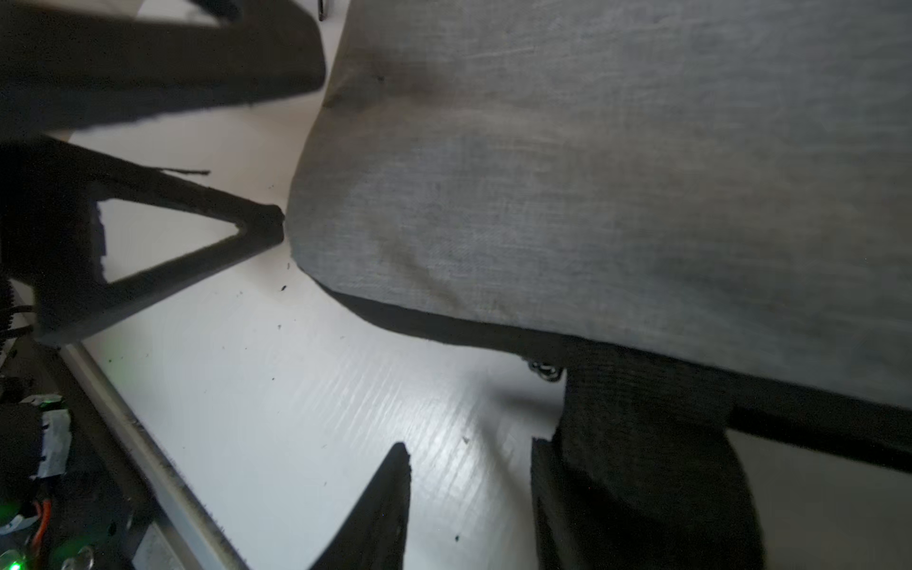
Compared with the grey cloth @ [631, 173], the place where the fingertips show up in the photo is lower.
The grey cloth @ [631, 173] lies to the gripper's right.
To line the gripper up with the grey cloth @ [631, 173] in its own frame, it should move 1.8 inches to the right and 2.9 inches up.
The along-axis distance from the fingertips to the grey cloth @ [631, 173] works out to 1.0 inches.
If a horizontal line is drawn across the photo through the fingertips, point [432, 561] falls below it.
